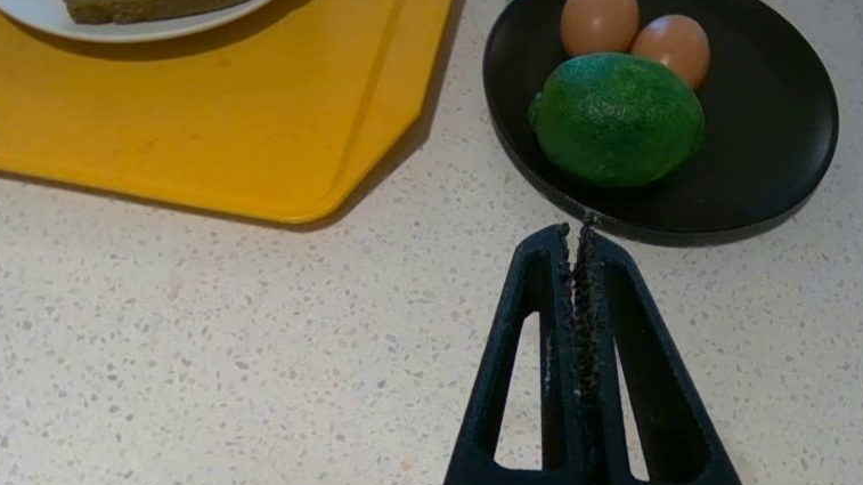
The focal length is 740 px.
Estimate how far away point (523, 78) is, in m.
0.411
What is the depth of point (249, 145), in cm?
38.4
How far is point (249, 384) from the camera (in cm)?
32.7
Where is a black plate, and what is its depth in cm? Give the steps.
Position in the image: (751, 176)
Edges: (487, 45), (830, 159)
Size in the image = √((830 - 487)² + (159 - 45)²) = 361 px
Physical size ≈ 19.9 cm
Distance from the camera = focal length × physical size / size in the image = 740 × 19.9 / 361 = 40.8 cm
